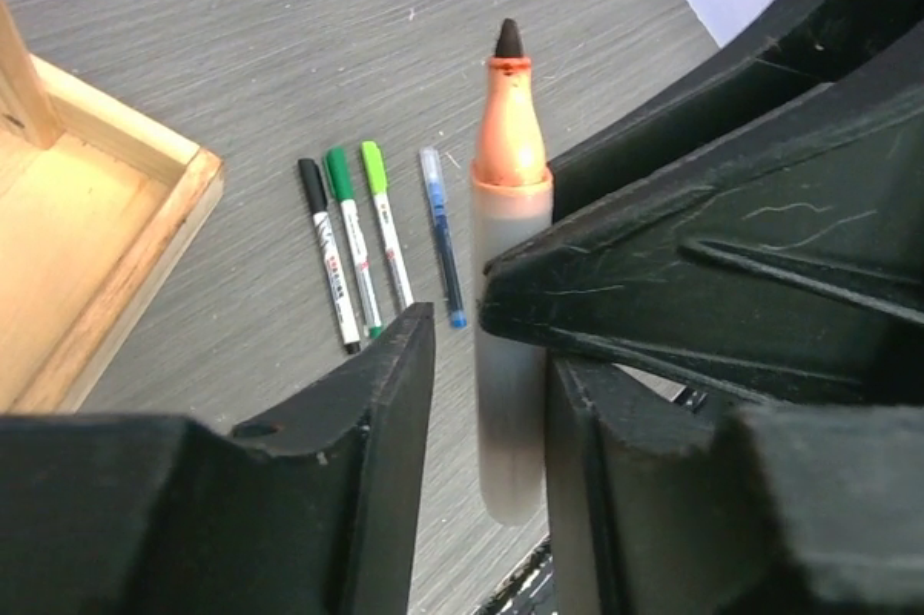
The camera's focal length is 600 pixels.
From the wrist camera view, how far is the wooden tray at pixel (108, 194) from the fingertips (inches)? About 12.7 inches from the wooden tray at pixel (108, 194).
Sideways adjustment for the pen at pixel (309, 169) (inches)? Maybe 5.0 inches left.
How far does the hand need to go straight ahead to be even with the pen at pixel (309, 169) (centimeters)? Estimated 22.8 centimeters.
